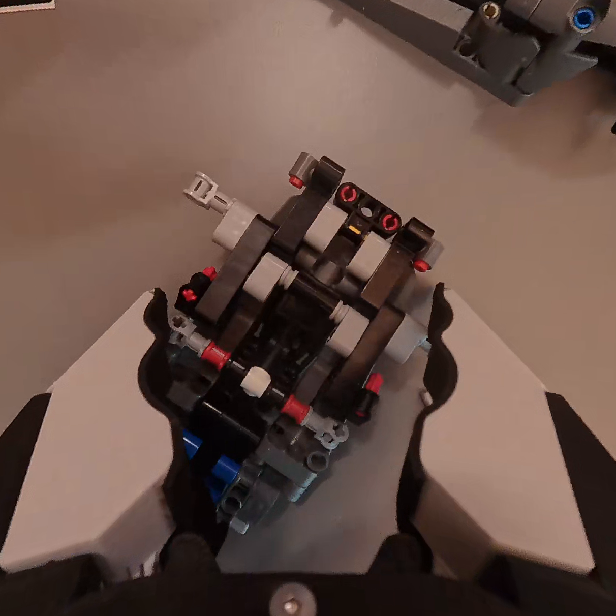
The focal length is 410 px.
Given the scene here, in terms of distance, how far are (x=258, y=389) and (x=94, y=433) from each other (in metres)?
0.06

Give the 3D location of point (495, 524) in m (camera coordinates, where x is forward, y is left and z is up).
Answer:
(0.062, -0.028, -0.033)

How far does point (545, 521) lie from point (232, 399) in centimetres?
10.4

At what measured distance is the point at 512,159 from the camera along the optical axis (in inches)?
6.09

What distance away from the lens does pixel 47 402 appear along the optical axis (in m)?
0.08

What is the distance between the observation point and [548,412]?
0.271ft

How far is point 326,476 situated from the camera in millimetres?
158

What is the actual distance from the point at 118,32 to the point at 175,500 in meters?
0.18

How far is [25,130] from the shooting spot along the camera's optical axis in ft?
0.55

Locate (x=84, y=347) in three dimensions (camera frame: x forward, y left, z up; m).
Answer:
(0.165, 0.092, -0.017)

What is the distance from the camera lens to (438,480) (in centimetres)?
6.8

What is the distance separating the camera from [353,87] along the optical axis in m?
0.16

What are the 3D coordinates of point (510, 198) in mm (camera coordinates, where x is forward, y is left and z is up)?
(155, -74, 39)

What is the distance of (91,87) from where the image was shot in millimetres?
165

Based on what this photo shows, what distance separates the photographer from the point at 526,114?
0.506 ft

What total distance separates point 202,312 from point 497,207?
0.11 metres
